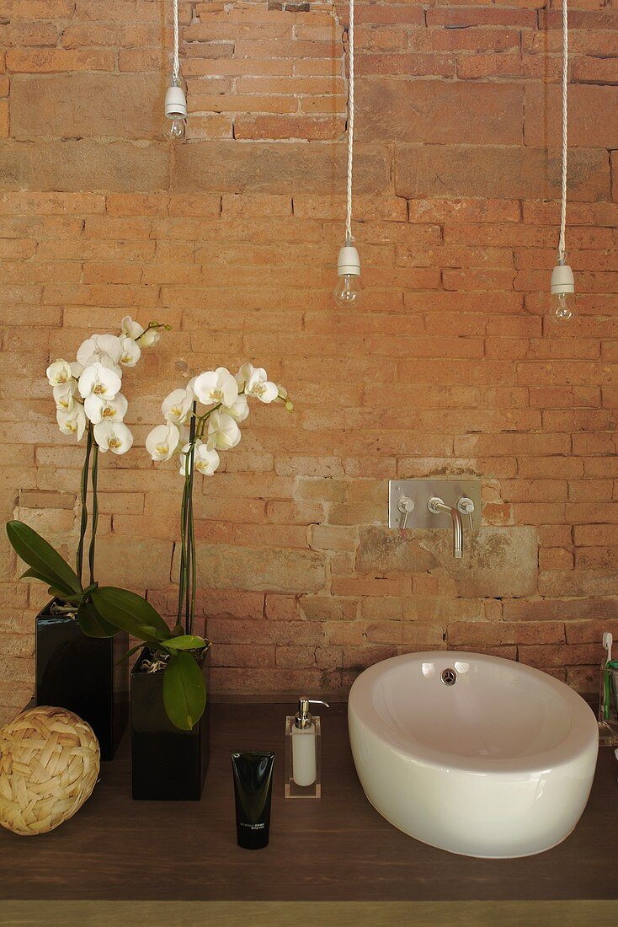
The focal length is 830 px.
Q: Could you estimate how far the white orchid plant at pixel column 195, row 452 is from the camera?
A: 1.44m
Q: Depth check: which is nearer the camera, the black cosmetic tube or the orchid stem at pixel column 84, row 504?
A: The black cosmetic tube
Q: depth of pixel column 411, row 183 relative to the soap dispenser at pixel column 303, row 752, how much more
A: 0.33m
